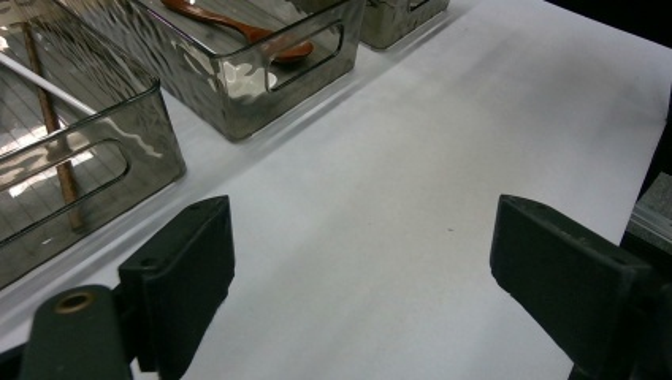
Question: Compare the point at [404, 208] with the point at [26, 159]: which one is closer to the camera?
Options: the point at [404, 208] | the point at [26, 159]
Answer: the point at [26, 159]

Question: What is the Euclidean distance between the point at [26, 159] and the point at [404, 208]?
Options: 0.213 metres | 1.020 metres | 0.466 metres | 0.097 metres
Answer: 0.213 metres

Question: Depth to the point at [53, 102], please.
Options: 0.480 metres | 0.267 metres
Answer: 0.267 metres

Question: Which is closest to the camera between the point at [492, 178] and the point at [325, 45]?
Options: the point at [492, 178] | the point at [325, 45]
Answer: the point at [492, 178]

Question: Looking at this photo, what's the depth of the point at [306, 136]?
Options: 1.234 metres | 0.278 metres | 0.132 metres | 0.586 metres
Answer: 0.278 metres

